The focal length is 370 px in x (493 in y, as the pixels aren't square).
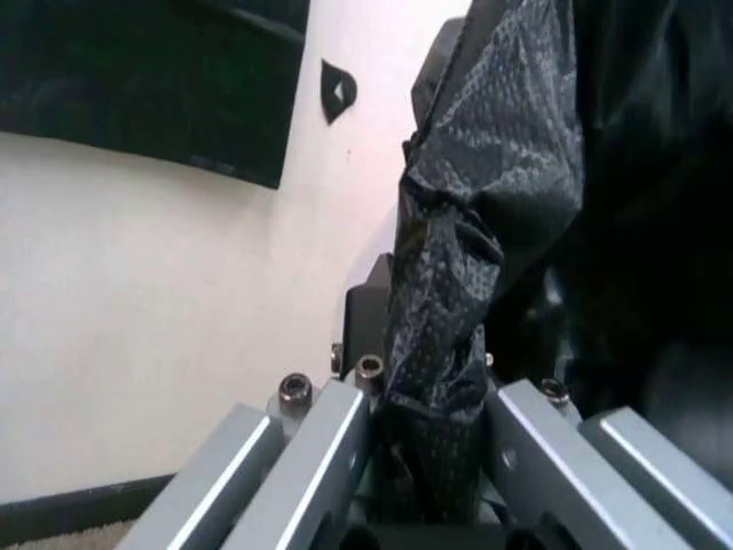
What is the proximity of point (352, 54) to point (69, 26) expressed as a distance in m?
0.251

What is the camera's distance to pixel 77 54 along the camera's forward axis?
0.941 feet

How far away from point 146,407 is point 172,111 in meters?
0.293

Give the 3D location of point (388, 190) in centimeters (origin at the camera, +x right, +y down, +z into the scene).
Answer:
(3.1, -8.9, 49.9)

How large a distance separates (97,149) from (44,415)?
250 mm

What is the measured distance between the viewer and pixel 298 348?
1.768 ft

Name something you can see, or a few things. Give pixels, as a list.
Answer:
- garbage bag (441, 287)

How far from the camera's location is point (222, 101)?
1.127ft

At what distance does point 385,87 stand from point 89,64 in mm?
288

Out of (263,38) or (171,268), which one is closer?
(263,38)

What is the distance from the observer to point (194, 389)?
49.0cm

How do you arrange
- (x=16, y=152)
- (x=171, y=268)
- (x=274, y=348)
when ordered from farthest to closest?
(x=274, y=348) > (x=171, y=268) > (x=16, y=152)

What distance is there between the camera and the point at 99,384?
432mm

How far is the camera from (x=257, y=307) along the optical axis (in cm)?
48.3

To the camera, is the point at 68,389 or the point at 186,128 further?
the point at 68,389

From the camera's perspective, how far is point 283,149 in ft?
1.257

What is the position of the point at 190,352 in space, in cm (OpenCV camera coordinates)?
(-22.1, 6.9, 46.6)

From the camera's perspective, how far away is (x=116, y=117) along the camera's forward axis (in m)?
0.318
